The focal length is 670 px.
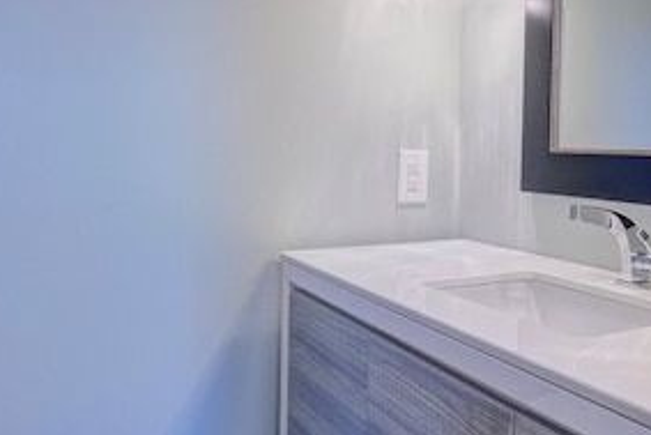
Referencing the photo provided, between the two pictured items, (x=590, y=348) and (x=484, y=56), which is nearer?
(x=590, y=348)

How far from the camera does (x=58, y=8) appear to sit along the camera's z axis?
4.34 ft

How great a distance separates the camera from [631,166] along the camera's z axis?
3.85ft

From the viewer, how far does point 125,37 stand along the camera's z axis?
137cm

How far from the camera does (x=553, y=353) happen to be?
734mm

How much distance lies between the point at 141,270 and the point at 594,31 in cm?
105

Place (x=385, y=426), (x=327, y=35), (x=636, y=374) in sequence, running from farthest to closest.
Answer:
(x=327, y=35) → (x=385, y=426) → (x=636, y=374)

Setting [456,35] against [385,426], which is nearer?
[385,426]

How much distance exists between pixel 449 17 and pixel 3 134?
40.3 inches

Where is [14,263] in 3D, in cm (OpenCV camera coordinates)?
(-56, 8, 135)

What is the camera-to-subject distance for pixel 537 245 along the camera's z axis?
56.9 inches

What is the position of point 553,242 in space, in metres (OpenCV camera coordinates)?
(0.50, 0.05, 1.40)

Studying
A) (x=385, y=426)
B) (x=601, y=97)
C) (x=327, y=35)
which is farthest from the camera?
(x=327, y=35)

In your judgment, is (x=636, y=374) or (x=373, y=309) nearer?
(x=636, y=374)

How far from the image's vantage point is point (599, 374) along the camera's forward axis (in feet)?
2.17

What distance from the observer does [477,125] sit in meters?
1.62

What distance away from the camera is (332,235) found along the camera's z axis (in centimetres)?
159

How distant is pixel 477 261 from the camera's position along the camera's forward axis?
1.39 metres

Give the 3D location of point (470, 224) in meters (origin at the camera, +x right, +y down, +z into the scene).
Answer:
(0.38, 0.01, 1.67)

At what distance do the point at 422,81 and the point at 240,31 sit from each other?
0.46 m

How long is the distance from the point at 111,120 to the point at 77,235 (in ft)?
0.76

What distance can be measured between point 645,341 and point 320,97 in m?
0.96

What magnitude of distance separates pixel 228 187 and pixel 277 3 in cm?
42
